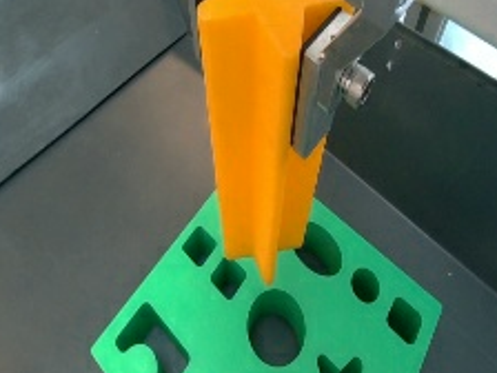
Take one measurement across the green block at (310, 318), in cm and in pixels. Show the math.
Real size ≈ 29.8 cm
Edge pixels: (114, 318), (438, 318)
Size in pixels = 438 − 114 = 324 px
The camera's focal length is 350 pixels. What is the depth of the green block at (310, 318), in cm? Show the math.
Distance = focal length × real size / size in pixels = 350 × 29.8 / 324 = 32.2 cm
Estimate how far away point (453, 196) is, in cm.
36.2
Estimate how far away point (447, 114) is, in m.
0.328
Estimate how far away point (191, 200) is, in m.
0.437
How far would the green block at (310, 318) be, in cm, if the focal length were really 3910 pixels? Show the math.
Distance = focal length × real size / size in pixels = 3910 × 29.8 / 324 = 359.6 cm
